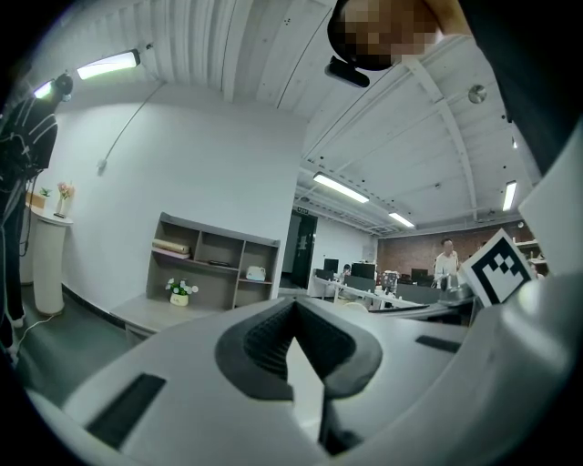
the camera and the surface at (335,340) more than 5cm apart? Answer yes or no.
yes

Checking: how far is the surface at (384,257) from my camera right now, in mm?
4785mm

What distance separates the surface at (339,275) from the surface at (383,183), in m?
2.402m

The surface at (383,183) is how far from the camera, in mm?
2376mm

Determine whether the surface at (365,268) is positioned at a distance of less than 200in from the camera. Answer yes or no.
yes

